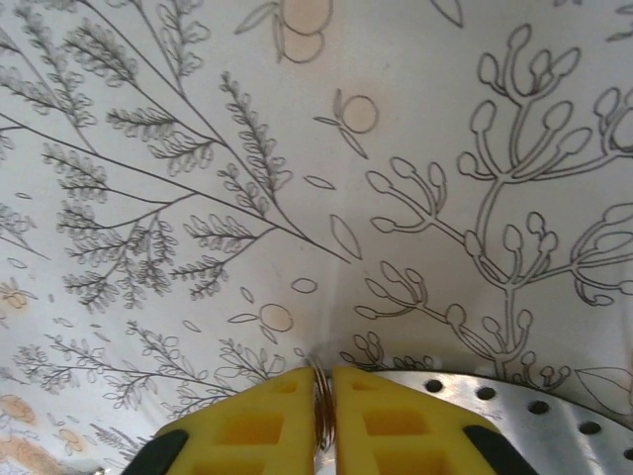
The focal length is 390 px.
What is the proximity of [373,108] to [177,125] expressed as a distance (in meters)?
0.04

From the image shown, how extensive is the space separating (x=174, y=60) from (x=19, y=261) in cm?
8.9

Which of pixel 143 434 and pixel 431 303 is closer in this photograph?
pixel 431 303

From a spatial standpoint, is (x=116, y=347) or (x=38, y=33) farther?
(x=116, y=347)

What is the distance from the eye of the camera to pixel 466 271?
79 millimetres

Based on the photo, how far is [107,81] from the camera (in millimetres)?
83

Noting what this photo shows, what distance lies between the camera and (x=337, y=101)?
71mm

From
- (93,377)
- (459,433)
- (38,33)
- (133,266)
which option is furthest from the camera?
(93,377)

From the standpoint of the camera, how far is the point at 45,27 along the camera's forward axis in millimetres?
81

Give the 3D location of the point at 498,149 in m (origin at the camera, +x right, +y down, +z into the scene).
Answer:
(0.032, -0.015, 0.067)

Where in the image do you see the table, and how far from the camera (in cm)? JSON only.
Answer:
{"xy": [149, 119], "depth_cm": 8.4}

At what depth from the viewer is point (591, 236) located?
6.9 cm

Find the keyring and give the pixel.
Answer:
(322, 408)

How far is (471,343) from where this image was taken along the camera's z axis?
0.284ft

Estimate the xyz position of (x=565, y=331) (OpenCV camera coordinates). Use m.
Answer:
(0.051, 0.019, 0.079)

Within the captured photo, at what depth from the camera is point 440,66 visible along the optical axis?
64mm

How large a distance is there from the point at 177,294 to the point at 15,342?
0.09 metres

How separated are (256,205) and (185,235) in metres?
0.02

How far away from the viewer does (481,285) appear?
80 millimetres
